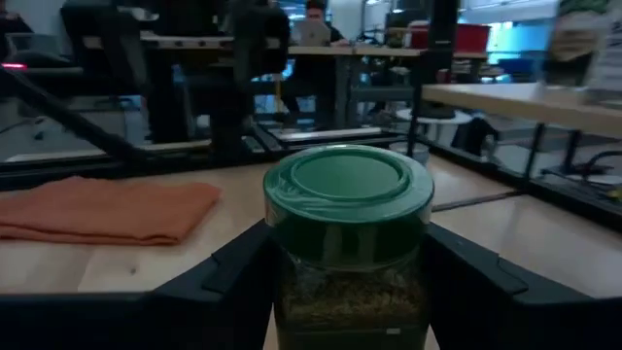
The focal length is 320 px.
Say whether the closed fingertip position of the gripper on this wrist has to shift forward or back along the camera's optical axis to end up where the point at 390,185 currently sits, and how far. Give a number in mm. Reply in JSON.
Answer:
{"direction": "back", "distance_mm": 29}

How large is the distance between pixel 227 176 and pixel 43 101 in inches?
9.33

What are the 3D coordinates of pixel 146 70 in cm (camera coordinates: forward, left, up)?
(27.1, 14.5, 9.2)

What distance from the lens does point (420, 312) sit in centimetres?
7.7

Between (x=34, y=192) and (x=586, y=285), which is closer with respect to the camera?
(x=586, y=285)

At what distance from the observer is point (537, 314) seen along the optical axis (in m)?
0.05

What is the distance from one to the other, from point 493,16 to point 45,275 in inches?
153.29

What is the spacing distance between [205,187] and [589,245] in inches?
16.91

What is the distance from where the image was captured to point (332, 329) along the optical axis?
0.08 m

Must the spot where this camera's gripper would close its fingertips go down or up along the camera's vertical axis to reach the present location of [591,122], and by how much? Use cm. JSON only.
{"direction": "up", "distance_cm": 4.9}

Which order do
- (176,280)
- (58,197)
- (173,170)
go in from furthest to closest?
(173,170) → (58,197) → (176,280)

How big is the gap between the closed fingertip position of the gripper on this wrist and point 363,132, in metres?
0.58

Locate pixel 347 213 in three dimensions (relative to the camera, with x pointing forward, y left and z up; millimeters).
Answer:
(72, -8, -8)

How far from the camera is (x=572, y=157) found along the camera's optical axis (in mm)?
2346

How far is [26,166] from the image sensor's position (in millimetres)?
440

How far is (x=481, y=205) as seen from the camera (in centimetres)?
40.6

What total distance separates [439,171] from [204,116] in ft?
1.29

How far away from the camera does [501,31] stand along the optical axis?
10.330ft

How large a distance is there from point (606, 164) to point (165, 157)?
10.392 feet

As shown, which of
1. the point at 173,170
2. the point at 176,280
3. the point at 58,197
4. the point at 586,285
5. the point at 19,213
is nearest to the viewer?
the point at 176,280

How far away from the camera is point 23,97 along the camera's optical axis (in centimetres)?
36.8

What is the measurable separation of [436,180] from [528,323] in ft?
1.50

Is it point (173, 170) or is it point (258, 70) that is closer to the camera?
point (258, 70)

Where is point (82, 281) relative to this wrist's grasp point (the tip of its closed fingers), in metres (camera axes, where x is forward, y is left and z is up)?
(0.140, 0.196, -0.066)

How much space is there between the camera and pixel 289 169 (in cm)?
8.6

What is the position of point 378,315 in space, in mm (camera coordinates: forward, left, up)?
(75, -15, -33)

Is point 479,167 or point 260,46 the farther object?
point 479,167
